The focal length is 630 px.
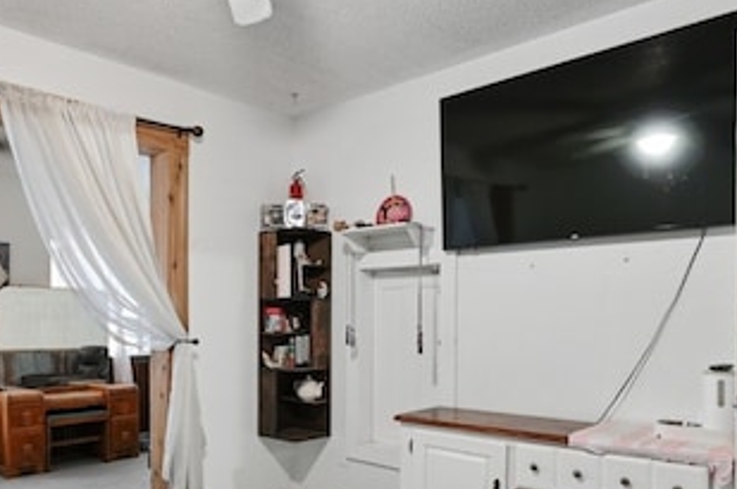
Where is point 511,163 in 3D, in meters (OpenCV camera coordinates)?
(0.65, -0.36, 3.17)

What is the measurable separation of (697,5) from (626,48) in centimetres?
29

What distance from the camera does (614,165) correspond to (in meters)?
2.86

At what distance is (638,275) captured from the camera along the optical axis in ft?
9.30

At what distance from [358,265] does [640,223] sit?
158cm

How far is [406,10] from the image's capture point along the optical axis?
2.91 m

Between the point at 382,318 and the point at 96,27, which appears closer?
the point at 96,27

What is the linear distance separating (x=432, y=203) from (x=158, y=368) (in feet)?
5.76

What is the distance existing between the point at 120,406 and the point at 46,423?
650 millimetres

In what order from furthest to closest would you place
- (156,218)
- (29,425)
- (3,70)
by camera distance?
(29,425) → (156,218) → (3,70)

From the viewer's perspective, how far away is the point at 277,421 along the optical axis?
12.1ft

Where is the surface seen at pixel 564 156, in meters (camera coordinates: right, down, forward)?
(0.84, -0.37, 3.00)

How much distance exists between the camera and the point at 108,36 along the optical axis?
9.84 ft

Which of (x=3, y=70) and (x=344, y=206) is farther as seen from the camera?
(x=344, y=206)

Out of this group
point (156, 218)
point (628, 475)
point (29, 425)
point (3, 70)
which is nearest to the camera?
point (628, 475)

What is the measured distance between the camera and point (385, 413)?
3.64m

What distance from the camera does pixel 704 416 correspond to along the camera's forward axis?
8.48ft

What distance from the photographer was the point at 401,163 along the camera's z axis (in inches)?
145

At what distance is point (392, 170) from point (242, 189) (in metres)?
0.92

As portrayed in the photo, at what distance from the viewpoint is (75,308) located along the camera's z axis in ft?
18.3

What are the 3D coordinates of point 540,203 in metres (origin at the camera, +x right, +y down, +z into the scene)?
(0.76, -0.17, 3.06)

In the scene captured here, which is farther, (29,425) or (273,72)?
(29,425)

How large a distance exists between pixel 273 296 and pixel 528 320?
1.49m
